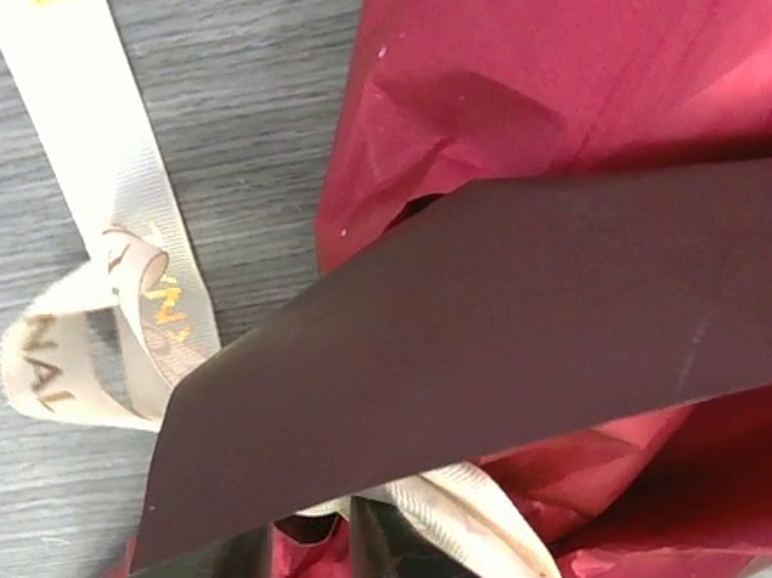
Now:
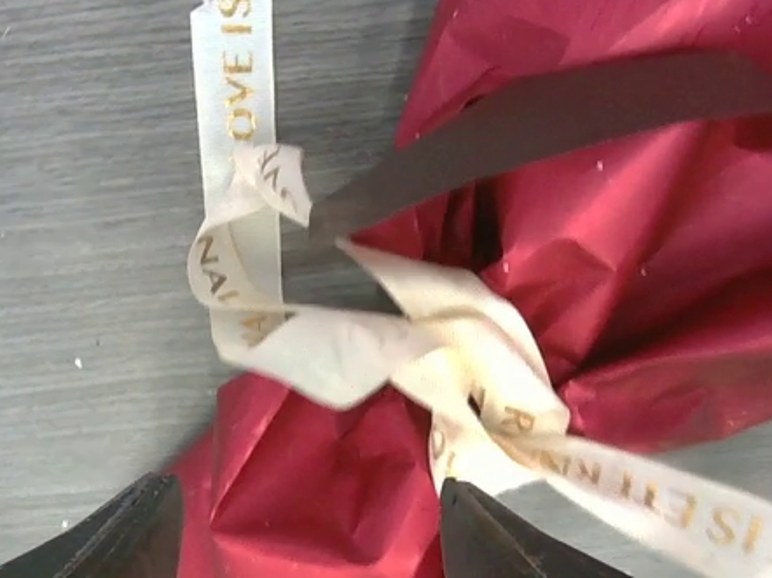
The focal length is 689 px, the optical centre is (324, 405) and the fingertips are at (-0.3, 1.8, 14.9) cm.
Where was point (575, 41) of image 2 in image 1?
[578, 122]
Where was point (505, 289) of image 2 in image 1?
[478, 458]
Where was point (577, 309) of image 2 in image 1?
[588, 474]
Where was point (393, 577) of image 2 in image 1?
out of view
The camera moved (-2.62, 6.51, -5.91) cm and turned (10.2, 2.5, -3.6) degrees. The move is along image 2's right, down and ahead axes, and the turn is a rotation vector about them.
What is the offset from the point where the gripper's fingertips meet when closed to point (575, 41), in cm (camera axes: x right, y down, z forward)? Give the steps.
Same point in image 1: (578, 122)
Lens distortion: small
Corrected for the turn = (578, 122) rotated by (-10.2, -2.5, 3.6) degrees = (545, 274)
Disparity in y = 274 - 41 = 233 px
Pixels from centre = 274 - 405 = -131 px
Depth = (focal length * move down - pixels from centre * move ahead) / disparity = (689 * 6.51 - (-131) * (-5.91)) / 233 = (4485.39 - 774.21) / 233 = 3711.18 / 233 = 15.9 cm
Right of the camera: about 5.9 cm
Down from the camera: about -8.5 cm
Offset = (right, down, depth) - fingertips = (5.9, -8.5, 15.9) - (-0.3, 1.8, 14.9) = (6.2, -10.3, 1.0) cm
Between the fingers? no
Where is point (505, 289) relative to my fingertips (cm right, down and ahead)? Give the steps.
Same point in image 1: (478, 458)
Lens distortion: small
Corrected for the turn = (478, 458) rotated by (-10.2, -2.5, 3.6) degrees = (443, 592)
Disparity in y = 592 - 289 = 303 px
Pixels from centre = 592 - 405 = 187 px
Depth = (focal length * move down - pixels from centre * move ahead) / disparity = (689 * 6.51 - 187 * (-5.91)) / 303 = (4485.39 - (-1105.17)) / 303 = 5590.56 / 303 = 18.5 cm
Right of the camera = (x - centre x) * depth / focal length = (505 - 324) * 18.5 / 689 = 4.9 cm
Down from the camera = (y - centre y) * depth / focal length = (289 - 405) * 18.5 / 689 = -3.1 cm
Offset = (right, down, depth) - fingertips = (4.9, -3.1, 18.5) - (-0.3, 1.8, 14.9) = (5.2, -4.9, 3.6) cm
Between the fingers? no
